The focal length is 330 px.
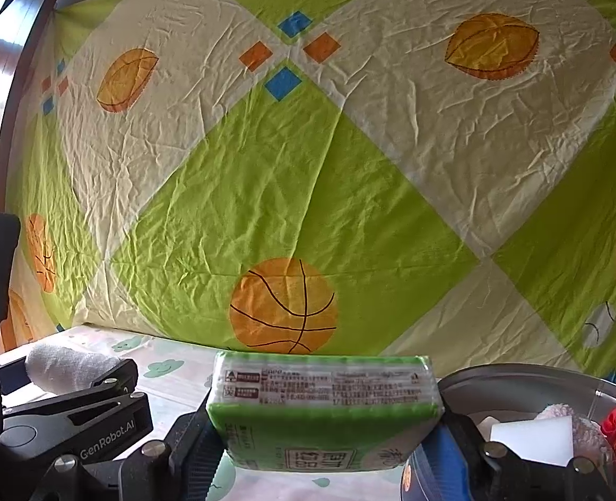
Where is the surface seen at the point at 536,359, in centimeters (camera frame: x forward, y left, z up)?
(35.7, -32.2, -14.2)

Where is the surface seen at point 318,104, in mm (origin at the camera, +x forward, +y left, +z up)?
(378, -11, 182)

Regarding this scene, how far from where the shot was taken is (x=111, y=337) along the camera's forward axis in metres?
0.497

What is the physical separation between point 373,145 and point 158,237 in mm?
321

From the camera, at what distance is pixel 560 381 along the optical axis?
25.7 centimetres

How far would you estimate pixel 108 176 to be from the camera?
1.520 ft

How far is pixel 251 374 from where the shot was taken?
87mm

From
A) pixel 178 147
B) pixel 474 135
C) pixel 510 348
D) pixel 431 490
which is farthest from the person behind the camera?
pixel 178 147

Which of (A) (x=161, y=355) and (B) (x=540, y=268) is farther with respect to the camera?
(A) (x=161, y=355)

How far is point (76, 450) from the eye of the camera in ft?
0.259

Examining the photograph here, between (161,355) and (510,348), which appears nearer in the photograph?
(510,348)

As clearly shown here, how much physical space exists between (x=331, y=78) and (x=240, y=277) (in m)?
0.282

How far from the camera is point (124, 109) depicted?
0.449m

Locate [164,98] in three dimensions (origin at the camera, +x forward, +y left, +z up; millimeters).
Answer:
(429, 220, 241)

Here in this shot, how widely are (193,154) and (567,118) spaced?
0.512 m

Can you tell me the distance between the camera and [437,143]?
1.148ft

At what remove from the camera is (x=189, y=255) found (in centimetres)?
43.8

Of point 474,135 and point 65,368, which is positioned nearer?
point 65,368

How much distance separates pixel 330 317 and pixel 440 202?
19.8 centimetres

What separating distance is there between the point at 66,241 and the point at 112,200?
15.8cm

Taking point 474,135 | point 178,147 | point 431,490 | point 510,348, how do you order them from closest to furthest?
point 431,490
point 474,135
point 510,348
point 178,147

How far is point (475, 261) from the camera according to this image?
36.0 centimetres

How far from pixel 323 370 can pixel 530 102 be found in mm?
427
